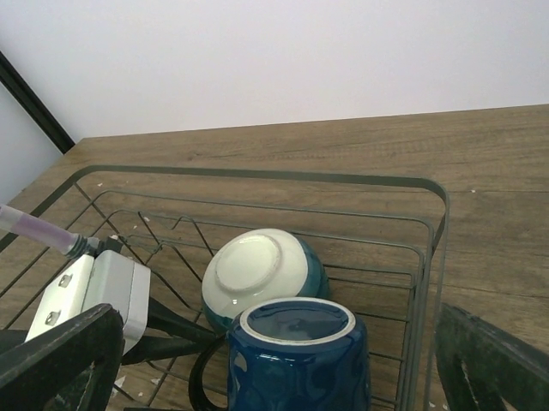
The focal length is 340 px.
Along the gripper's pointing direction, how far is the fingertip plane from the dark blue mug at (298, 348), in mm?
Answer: 55 millimetres.
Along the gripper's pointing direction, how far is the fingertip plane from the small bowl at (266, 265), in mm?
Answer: 146 millimetres.
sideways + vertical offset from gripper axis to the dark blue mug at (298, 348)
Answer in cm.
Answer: Right: 1.1 centimetres, then down: 7.0 centimetres.
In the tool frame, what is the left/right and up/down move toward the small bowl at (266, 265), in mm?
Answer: Left: 9 millimetres, then down: 82 millimetres.
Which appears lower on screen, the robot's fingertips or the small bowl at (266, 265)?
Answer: The robot's fingertips.
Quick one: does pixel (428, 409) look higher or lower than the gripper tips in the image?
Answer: Lower.
